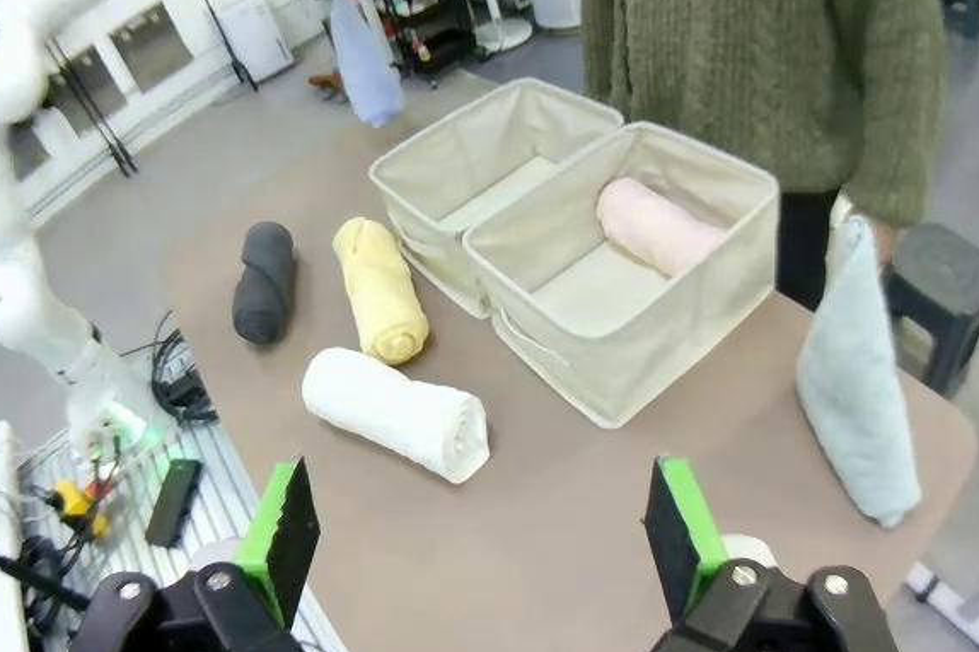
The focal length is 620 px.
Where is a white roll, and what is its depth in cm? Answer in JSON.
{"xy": [430, 424], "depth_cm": 57.6}
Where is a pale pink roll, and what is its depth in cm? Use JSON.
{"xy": [643, 222], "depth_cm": 69.3}
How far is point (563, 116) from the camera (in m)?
0.83
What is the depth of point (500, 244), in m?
0.69
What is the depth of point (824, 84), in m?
0.56
